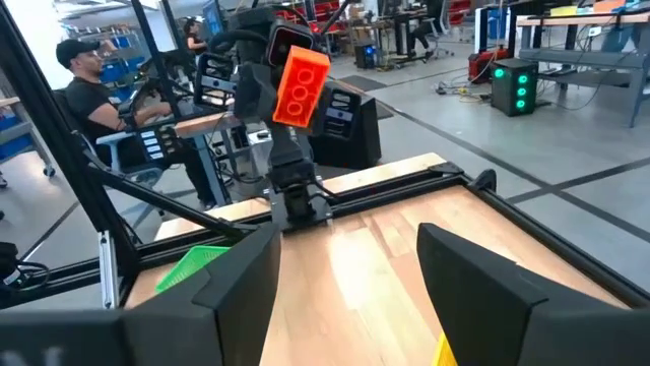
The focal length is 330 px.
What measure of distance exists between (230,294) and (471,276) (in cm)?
5.4

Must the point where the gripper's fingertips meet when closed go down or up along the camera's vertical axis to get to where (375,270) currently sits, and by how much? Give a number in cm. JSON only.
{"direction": "down", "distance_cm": 13.2}

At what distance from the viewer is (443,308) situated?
0.293 ft

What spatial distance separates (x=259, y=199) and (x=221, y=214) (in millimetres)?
98

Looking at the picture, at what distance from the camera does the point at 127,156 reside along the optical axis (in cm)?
182.2

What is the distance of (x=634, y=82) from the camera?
247.3 cm

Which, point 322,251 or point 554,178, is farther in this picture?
point 554,178

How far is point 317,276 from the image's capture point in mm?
555

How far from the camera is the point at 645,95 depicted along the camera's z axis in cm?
254.3

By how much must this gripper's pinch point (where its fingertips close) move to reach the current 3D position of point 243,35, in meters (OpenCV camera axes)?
(-0.115, -0.206, 0.314)

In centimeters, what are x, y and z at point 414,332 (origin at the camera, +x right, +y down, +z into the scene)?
(12.0, 20.1, 42.7)

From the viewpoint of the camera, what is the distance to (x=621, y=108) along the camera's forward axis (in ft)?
9.60

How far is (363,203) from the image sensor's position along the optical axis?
705 millimetres

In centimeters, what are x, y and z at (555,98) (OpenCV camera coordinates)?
(245.5, -86.6, 343.4)

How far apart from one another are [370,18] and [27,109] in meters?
5.82

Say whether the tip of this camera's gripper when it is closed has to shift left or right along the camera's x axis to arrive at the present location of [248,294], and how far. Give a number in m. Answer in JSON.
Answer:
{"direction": "left", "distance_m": 0.027}

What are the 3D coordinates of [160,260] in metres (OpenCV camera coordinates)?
(-0.330, 0.164, 0.659)

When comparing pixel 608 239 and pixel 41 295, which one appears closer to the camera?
pixel 41 295

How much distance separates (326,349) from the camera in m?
0.43

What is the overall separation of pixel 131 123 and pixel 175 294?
1.98m

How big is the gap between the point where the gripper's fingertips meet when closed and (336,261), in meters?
0.48

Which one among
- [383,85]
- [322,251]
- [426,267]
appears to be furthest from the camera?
[383,85]

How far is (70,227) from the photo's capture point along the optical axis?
2.67 metres

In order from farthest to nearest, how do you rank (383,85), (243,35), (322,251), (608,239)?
1. (383,85)
2. (608,239)
3. (322,251)
4. (243,35)

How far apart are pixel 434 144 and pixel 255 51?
106.99 inches

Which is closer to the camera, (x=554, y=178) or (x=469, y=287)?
(x=469, y=287)

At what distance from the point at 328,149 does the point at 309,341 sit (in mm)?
2310
